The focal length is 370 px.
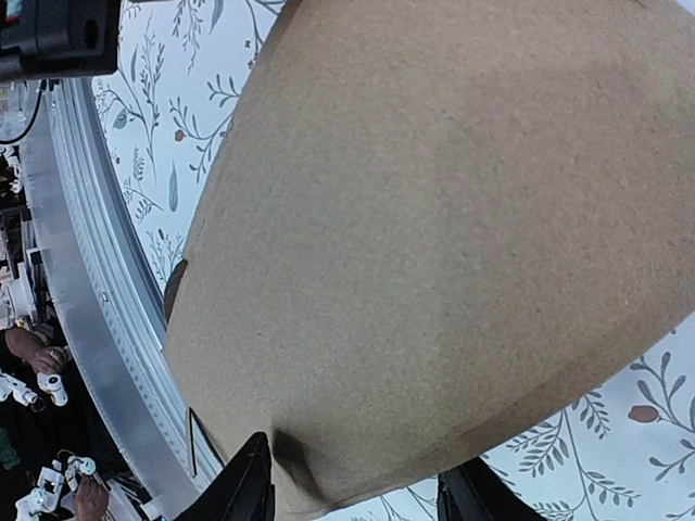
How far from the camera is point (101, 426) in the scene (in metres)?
0.73

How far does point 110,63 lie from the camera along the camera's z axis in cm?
8.1

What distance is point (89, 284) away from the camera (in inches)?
14.42

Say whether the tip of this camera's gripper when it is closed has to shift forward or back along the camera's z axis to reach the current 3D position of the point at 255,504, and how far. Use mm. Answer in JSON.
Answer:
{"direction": "back", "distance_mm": 20}

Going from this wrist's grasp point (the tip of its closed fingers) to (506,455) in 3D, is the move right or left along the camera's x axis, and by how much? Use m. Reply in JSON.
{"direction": "right", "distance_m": 0.059}

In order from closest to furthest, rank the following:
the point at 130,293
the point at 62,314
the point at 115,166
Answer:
1. the point at 115,166
2. the point at 130,293
3. the point at 62,314

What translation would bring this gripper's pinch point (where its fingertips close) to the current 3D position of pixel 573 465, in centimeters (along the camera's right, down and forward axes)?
(8.1, 2.3, 1.1)

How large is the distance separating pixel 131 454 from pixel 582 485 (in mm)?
675

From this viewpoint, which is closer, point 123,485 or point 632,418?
point 632,418

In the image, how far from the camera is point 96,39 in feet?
0.20

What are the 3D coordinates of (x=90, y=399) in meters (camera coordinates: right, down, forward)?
(-0.672, 0.368, 0.753)

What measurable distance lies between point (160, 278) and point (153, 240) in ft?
0.09

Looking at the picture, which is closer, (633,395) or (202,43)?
(633,395)

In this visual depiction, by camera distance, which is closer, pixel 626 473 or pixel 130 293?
pixel 626 473

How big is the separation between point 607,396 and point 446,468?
0.209ft

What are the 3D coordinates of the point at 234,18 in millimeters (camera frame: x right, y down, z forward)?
(-55, -114, 146)

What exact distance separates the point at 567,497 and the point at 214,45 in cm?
25.9

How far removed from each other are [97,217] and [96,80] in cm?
13.1

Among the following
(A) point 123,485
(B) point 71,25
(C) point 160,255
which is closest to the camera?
(B) point 71,25

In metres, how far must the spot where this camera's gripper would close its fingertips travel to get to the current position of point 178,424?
0.28

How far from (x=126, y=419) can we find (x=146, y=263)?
33.0cm

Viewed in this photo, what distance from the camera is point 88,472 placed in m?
0.68

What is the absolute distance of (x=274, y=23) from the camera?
133mm

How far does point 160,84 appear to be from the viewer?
0.630 ft

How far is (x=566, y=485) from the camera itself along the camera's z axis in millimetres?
107

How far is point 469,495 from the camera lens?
63 mm

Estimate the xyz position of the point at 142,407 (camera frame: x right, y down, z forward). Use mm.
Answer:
(-234, 169, 353)
